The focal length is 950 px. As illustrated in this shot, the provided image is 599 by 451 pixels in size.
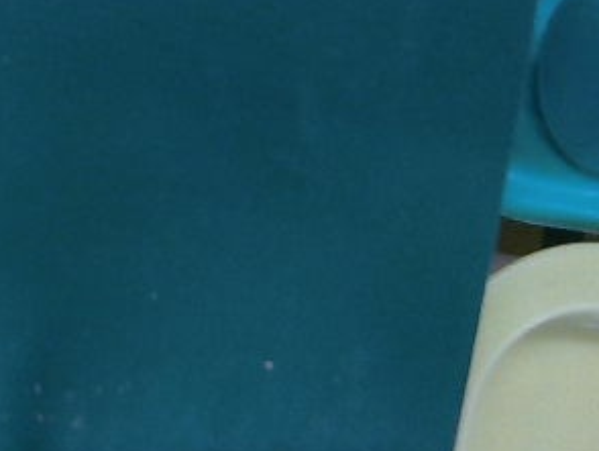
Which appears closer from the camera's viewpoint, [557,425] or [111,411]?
[111,411]

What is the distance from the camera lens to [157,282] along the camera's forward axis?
0.144 metres

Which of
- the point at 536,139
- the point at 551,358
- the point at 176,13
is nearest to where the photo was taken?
the point at 176,13

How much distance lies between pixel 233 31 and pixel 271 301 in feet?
0.137

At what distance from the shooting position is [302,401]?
0.501 ft

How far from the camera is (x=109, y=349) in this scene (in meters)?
0.145

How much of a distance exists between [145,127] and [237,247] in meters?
0.023

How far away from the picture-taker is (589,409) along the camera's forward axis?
24.1cm

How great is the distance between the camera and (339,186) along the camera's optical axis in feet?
0.480

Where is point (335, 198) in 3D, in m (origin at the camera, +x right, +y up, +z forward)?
(0.005, 0.004, 0.146)

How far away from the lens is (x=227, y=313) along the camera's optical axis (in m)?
0.147

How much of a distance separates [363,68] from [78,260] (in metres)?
0.052

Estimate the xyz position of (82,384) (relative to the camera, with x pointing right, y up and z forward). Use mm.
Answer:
(-33, -24, 146)

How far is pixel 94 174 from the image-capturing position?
13.9cm

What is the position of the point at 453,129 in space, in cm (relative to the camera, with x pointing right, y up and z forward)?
(2.3, 1.5, 14.7)

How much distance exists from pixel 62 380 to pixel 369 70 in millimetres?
67

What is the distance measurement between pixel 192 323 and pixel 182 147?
0.027 m

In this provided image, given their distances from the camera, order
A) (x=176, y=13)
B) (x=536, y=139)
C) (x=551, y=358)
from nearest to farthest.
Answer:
(x=176, y=13) < (x=536, y=139) < (x=551, y=358)

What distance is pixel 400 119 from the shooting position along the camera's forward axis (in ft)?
0.477

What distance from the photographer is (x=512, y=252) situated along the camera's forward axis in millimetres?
213

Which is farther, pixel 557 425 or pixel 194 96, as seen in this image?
pixel 557 425

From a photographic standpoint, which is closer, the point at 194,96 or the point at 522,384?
the point at 194,96

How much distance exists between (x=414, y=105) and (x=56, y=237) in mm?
58
